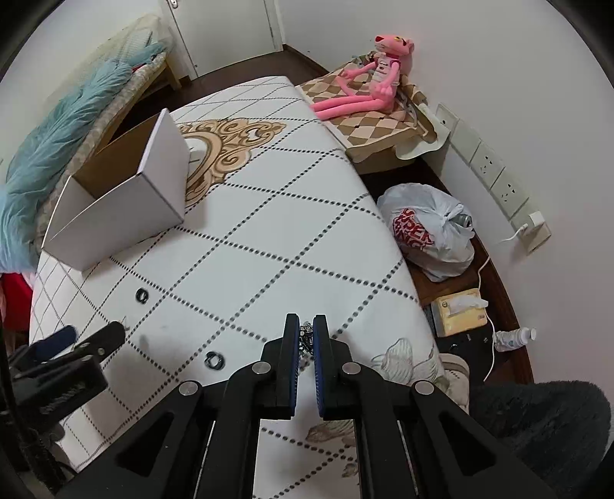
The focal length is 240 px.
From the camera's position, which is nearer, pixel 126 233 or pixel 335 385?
pixel 335 385

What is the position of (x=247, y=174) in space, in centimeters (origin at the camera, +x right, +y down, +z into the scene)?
(-5.5, -8.3, 21.2)

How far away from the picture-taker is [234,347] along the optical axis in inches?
5.73

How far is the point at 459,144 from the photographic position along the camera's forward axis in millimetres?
465

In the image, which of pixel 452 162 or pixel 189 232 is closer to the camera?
pixel 189 232

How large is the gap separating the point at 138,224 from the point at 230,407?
19.4 cm

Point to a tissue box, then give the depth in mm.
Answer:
[456, 311], 446 mm

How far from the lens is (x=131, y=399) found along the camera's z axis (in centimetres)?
13.2

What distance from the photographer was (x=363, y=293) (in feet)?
0.494

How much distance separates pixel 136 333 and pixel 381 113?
0.749 meters

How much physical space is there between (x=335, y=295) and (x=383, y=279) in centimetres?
3.4

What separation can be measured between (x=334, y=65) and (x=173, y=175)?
4.233 feet

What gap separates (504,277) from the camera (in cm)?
45.2

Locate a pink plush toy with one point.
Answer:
(368,84)

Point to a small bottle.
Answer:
(514, 338)

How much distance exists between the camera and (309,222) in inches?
7.04

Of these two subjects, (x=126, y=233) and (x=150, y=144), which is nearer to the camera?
(x=150, y=144)

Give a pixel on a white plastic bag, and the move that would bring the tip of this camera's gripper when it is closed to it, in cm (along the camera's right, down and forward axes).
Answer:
(429,230), offset (25.9, -10.1, 31.5)

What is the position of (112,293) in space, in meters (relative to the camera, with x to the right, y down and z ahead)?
(-0.192, 0.033, 0.176)

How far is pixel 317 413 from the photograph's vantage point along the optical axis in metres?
0.122

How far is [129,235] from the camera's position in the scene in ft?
0.601
